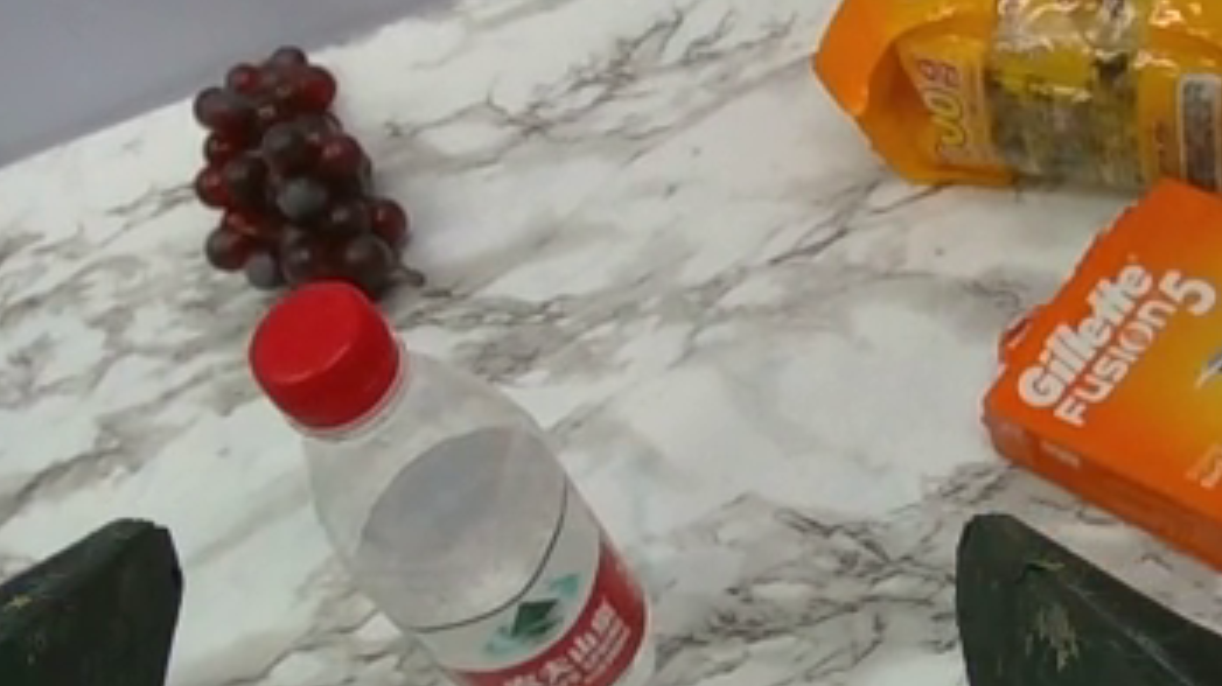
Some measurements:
Query: If the photo were rotated 90 degrees clockwise, which would be further left: the cap at pixel (320, 351) or the bottle at pixel (453, 516)?
1: the cap
2: the bottle
Result: 2
Query: Which would need a bigger patch of clear table to be put down, the bottle at pixel (453, 516) or the cap at pixel (320, 351)?
1: the bottle
2: the cap
Result: 1
Query: If the cap at pixel (320, 351) were set centered on the bottle at pixel (453, 516), would some of the bottle at pixel (453, 516) still show around it when seen from above?
1: no
2: yes
Result: 2
Query: If this photo were cut into a left photo and a right photo, which one, right or left, would the cap at pixel (320, 351) mostly fit into?
1: left
2: right
Result: 1
